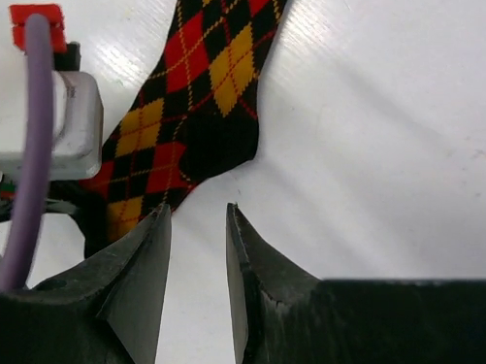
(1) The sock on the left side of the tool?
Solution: Yes.
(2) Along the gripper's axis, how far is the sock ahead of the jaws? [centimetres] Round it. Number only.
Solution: 12
